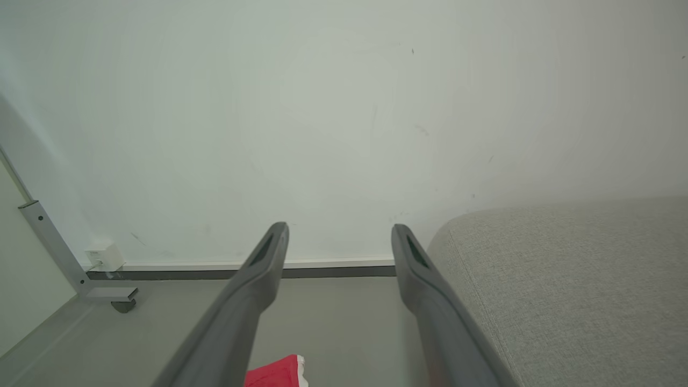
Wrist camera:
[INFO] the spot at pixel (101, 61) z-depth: 23.6 in
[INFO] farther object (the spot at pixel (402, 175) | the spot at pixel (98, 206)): The spot at pixel (98, 206)
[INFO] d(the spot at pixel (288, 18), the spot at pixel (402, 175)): 16.5 in
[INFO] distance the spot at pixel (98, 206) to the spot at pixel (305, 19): 33.0 in
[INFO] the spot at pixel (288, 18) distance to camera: 20.7 in
